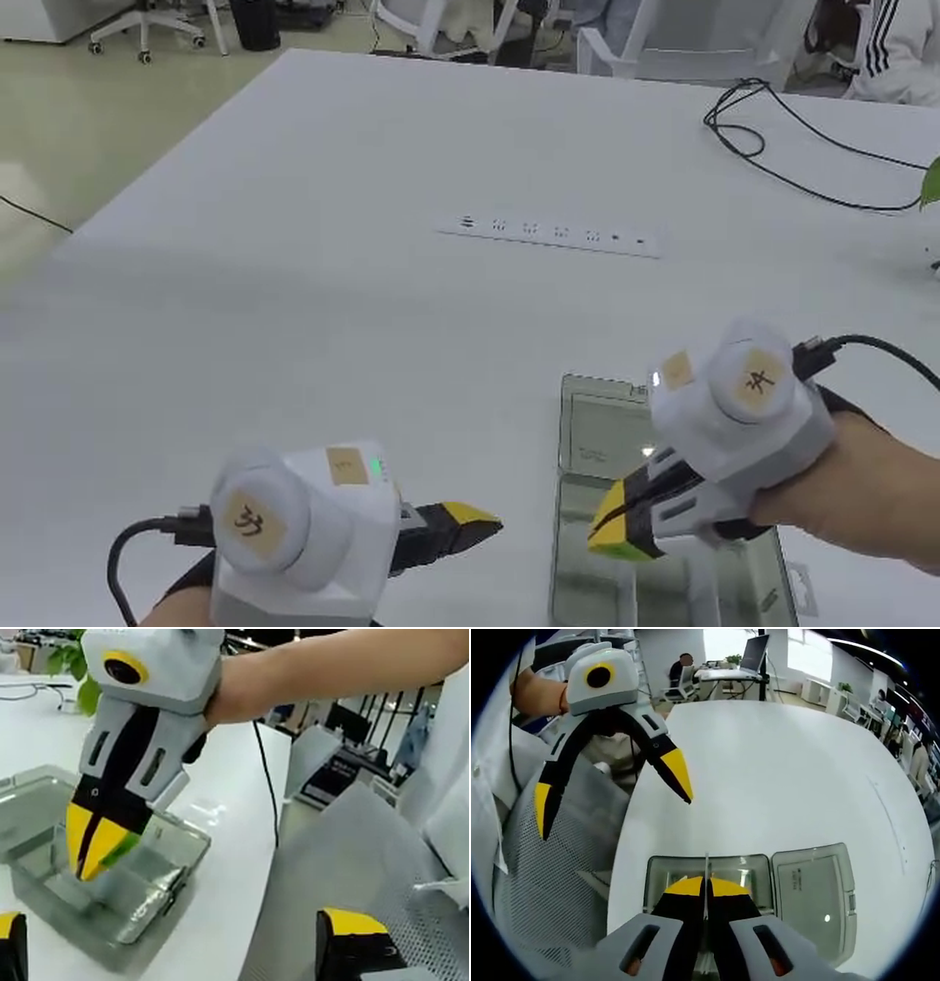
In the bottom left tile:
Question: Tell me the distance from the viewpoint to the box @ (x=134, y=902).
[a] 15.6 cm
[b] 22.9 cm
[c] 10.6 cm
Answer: b

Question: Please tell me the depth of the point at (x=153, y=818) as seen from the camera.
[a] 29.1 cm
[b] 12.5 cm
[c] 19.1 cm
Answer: a

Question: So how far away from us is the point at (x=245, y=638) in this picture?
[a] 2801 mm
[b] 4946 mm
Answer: b

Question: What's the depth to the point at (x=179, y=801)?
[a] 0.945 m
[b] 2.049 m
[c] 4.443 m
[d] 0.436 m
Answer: d

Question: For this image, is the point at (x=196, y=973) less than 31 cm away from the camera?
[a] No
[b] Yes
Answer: b

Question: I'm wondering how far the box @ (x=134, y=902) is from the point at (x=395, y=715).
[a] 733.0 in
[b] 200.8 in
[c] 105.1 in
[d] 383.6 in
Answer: b

